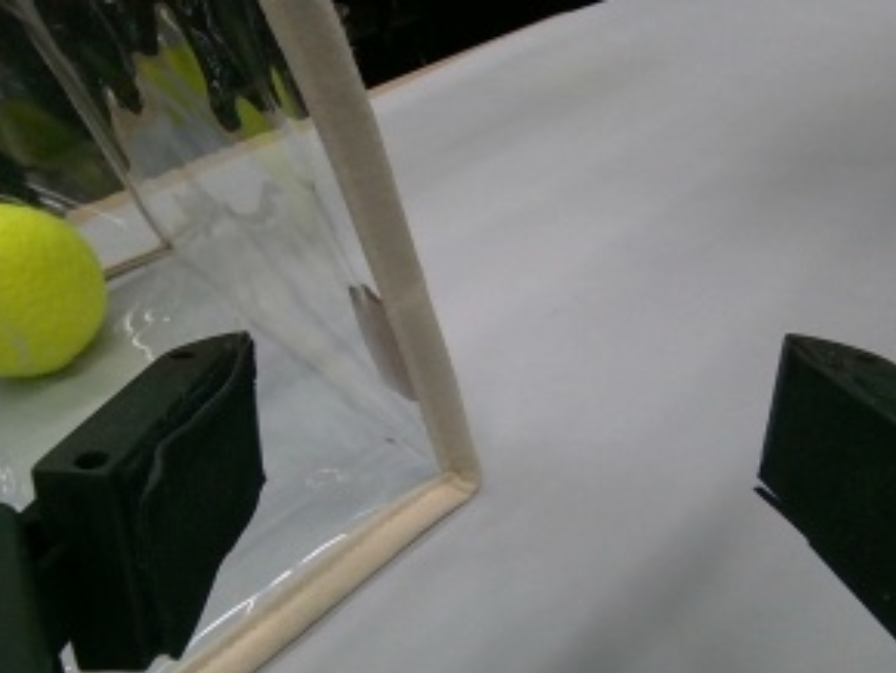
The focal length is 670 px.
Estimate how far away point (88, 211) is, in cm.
47.0
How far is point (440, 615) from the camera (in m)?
0.158
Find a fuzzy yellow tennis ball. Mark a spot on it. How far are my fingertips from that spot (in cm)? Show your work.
Where the fingertips would meet: at (526, 382), depth: about 11.2 cm
Fuzzy yellow tennis ball: at (1, 273), depth: about 23.4 cm
Forward = object depth - fingertip depth = 23.4 - 11.2 = 12.2 cm
Right of the fingertips: about -17.3 cm
Down from the fingertips: about -3.6 cm
Total distance = sqrt(forward^2 + right^2 + down^2) = sqrt(12.2^2 + (-17.3)^2 + (-3.6)^2) = 21.5 cm
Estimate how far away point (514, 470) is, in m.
0.189
